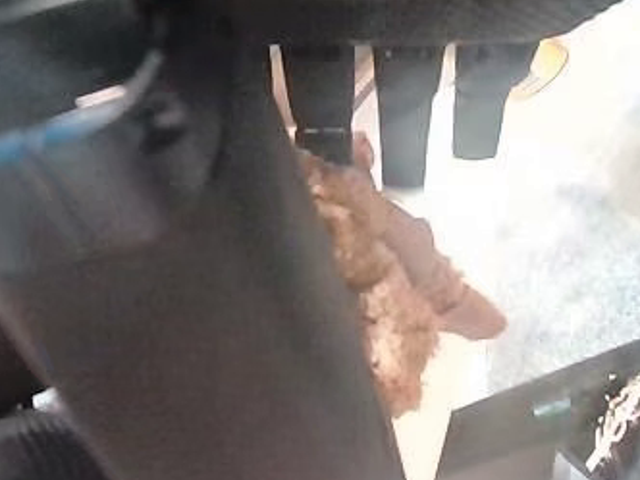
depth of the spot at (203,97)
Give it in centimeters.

6.1 cm

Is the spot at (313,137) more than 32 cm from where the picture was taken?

nope

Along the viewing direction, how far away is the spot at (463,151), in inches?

5.4 in

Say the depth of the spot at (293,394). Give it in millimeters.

87 mm

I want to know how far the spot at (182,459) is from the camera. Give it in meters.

0.086 m

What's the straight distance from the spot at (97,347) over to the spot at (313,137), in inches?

2.9 in

